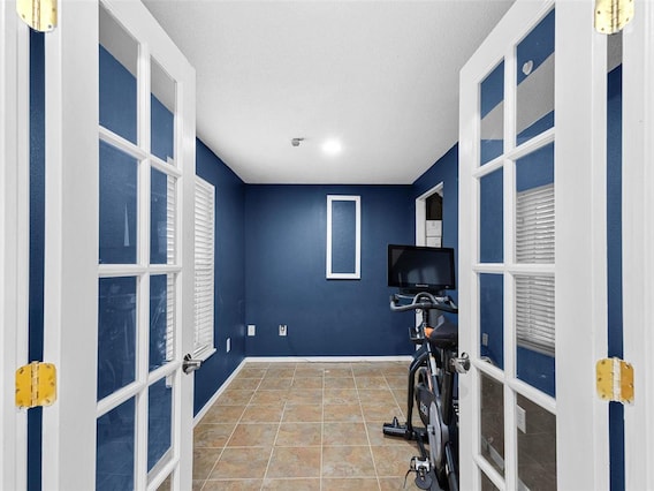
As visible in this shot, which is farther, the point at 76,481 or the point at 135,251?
the point at 135,251

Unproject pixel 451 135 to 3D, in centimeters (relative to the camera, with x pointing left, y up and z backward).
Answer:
(-105, 93, -271)

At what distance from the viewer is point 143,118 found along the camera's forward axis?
105cm

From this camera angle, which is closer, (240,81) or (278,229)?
(240,81)

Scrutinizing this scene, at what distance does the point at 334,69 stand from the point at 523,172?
3.83 feet

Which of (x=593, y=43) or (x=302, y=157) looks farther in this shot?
(x=302, y=157)

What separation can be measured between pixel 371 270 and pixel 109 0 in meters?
3.95

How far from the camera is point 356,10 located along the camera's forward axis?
1308mm

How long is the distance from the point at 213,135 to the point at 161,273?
6.26 feet

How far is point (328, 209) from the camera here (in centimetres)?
451

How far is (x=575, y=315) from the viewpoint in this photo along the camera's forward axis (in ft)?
2.53

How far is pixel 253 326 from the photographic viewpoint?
446 cm

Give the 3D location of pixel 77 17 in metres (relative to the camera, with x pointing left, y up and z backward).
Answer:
(0.59, 0.54, -0.79)

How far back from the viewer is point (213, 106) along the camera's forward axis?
2.18 m

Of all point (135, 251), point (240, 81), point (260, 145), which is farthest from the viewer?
point (260, 145)

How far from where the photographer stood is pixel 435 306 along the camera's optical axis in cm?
203

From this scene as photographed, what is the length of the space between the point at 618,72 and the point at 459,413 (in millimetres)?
1252

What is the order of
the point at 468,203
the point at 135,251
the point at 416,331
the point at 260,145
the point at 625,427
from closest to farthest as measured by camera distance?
the point at 625,427, the point at 135,251, the point at 468,203, the point at 416,331, the point at 260,145

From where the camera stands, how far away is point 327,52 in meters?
1.58

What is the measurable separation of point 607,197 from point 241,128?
239 centimetres

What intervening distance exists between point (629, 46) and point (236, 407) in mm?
3469

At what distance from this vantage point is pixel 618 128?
725 millimetres

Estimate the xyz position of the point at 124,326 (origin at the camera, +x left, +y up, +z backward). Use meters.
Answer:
(0.62, -0.25, -1.01)
